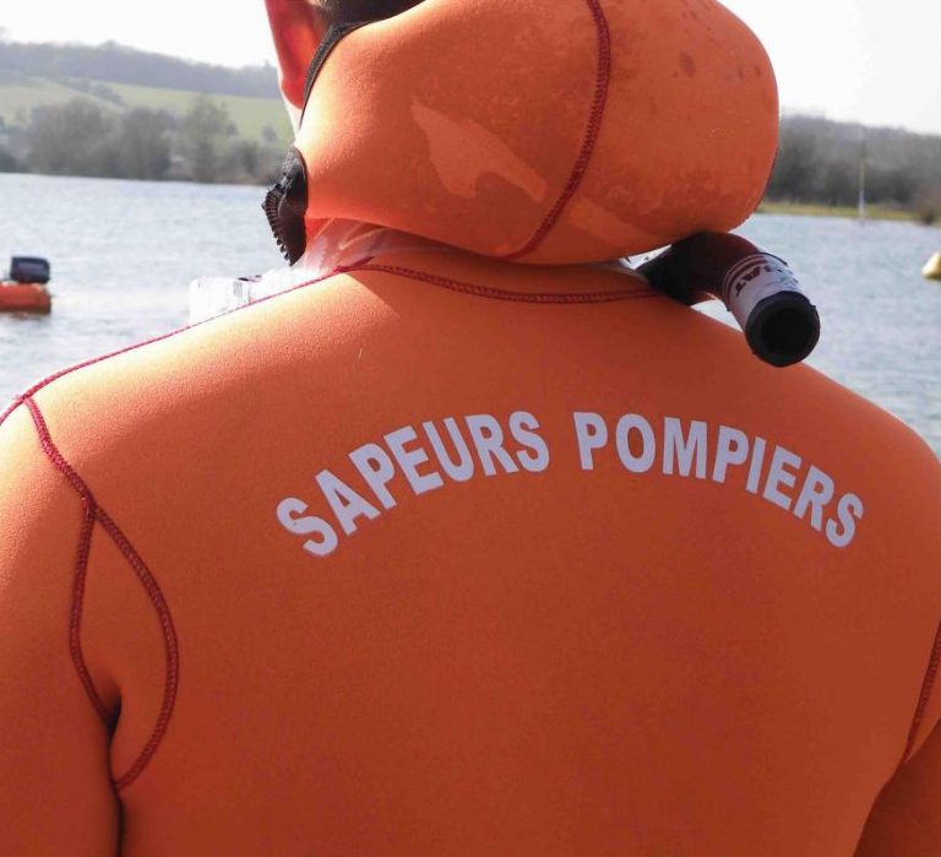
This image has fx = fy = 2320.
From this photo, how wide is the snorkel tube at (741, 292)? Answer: About 3.2 cm
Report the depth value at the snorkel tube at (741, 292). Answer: About 106.1 cm
